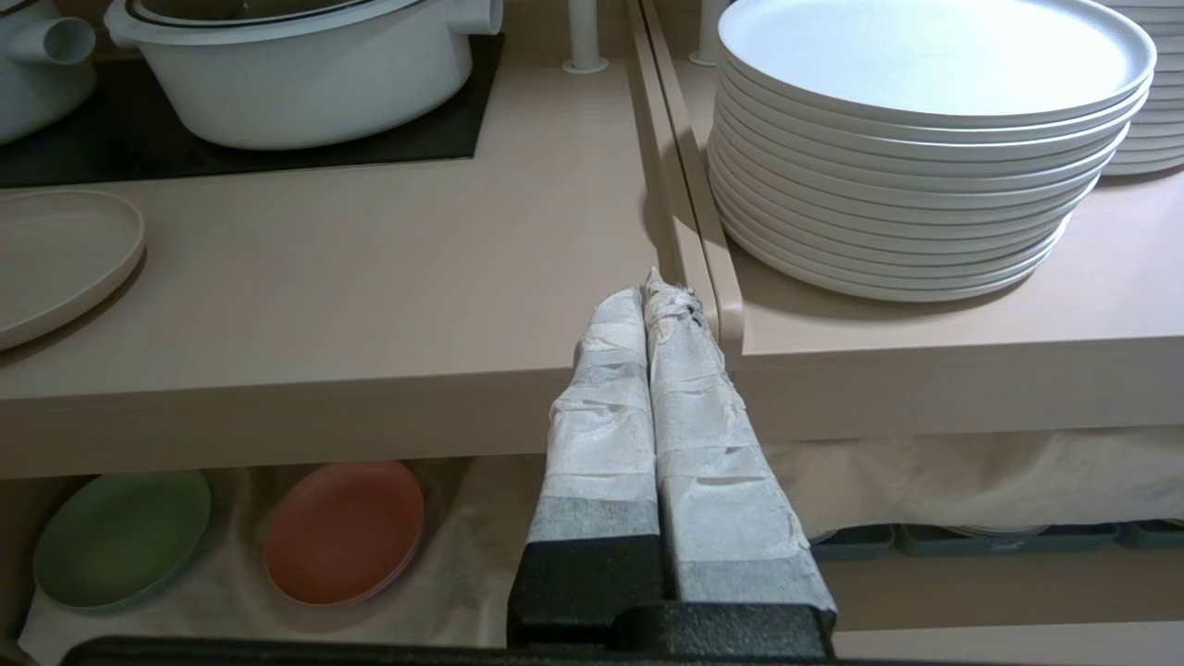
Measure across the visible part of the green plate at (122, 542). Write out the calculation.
True size ≈ 19.6 cm
Endpoints: (36, 547), (207, 538)
Size in the image = sqrt((207 - 36)^2 + (547 - 538)^2) = 171 px
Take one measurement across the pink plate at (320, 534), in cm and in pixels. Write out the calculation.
True size ≈ 19.6 cm
Endpoints: (264, 537), (424, 530)
Size in the image = sqrt((424 - 264)^2 + (537 - 530)^2) = 160 px
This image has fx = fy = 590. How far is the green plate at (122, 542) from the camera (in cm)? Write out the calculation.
Depth = focal length * true size / size in the image = 590 * 19.6 / 171 = 67.6 cm
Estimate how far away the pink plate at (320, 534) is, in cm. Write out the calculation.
Depth = focal length * true size / size in the image = 590 * 19.6 / 160 = 72.3 cm
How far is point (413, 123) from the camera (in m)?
0.584
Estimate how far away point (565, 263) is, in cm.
41.9
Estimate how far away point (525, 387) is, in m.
0.356
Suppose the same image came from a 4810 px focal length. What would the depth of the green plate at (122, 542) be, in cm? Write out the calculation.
Depth = focal length * true size / size in the image = 4810 * 19.6 / 171 = 551.3 cm
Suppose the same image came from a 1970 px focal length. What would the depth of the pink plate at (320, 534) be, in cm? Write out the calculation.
Depth = focal length * true size / size in the image = 1970 * 19.6 / 160 = 241.3 cm
